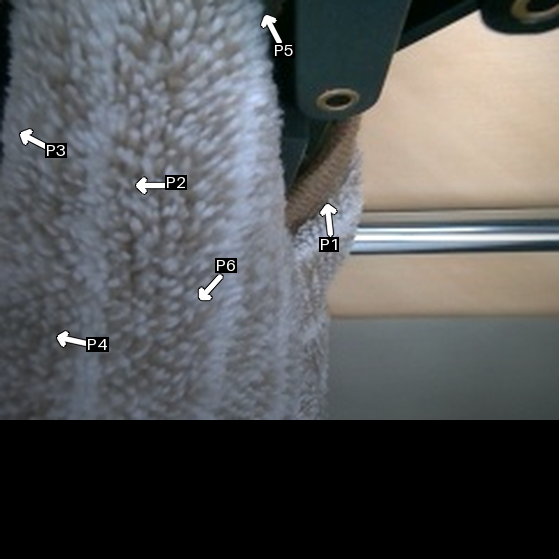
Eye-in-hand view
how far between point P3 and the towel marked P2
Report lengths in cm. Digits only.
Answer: 1.7
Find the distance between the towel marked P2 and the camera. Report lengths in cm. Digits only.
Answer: 6.1
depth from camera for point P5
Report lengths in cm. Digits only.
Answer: 6.8
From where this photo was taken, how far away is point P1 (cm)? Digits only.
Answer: 9.9
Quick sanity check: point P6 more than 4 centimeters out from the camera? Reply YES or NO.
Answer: YES.
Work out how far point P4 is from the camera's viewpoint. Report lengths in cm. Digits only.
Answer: 6.1
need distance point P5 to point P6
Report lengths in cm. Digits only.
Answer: 3.8
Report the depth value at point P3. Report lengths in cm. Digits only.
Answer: 6.2
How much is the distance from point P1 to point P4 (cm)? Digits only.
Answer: 5.5
